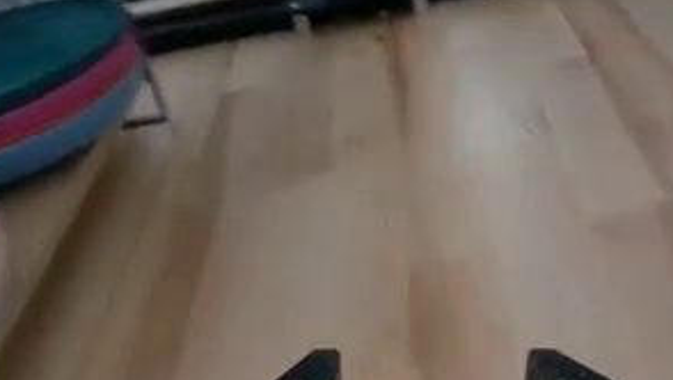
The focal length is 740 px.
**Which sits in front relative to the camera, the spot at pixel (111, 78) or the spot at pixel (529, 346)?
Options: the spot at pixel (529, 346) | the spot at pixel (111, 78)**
the spot at pixel (529, 346)

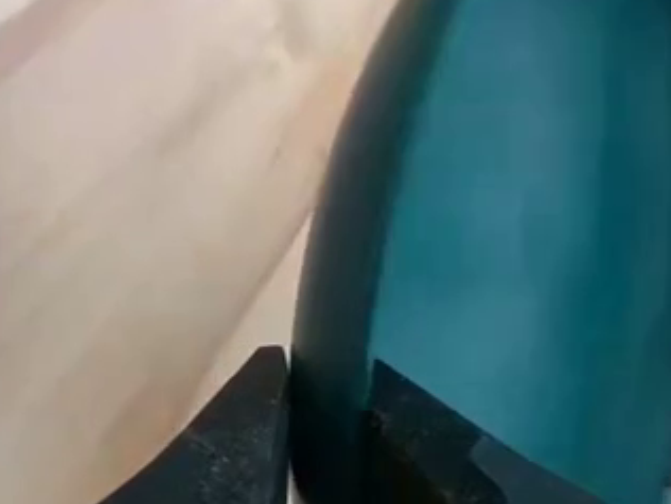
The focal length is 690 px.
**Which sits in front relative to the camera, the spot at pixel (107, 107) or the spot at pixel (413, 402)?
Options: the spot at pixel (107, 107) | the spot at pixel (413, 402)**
the spot at pixel (413, 402)

